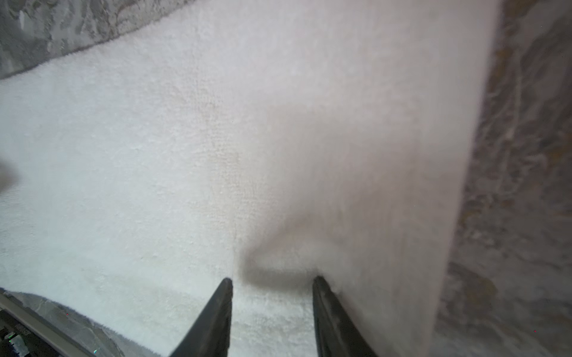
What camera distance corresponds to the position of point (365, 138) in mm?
82

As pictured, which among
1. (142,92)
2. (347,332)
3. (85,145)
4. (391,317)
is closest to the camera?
(347,332)

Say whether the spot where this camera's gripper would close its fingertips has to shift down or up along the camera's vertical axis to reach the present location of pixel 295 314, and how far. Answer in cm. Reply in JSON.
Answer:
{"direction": "down", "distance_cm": 2.3}

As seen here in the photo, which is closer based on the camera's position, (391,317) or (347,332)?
(347,332)

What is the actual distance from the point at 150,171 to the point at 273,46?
3.75 inches

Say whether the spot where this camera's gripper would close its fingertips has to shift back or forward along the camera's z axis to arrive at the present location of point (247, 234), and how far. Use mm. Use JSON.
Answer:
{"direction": "forward", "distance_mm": 18}

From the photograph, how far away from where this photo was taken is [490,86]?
0.065 metres

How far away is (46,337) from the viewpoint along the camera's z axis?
0.300 metres

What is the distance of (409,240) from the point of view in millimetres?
83

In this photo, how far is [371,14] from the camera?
0.239 feet

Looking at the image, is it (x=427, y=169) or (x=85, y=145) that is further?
(x=85, y=145)

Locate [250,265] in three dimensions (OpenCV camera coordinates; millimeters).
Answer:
(-13, 49, 115)

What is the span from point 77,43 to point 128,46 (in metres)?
0.053

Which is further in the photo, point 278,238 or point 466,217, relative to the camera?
point 278,238

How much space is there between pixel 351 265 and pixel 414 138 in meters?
0.059

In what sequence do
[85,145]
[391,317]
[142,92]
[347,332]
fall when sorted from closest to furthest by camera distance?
[347,332] < [391,317] < [142,92] < [85,145]

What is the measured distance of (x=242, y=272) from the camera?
4.66 inches

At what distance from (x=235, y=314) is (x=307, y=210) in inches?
1.98

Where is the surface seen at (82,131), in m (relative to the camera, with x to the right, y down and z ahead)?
(-0.137, -0.030, 0.144)

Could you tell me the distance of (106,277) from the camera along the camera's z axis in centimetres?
14.7

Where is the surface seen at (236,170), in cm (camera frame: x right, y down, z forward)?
(-1.9, -0.2, 10.4)

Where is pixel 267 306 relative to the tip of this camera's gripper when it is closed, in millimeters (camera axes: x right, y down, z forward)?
(-2, 23, 24)

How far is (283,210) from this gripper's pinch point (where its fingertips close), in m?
0.035

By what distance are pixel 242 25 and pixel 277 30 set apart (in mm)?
18

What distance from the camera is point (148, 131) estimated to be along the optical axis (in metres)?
0.119

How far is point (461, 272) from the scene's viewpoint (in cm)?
7.9

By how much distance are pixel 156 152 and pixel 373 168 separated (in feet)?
0.381
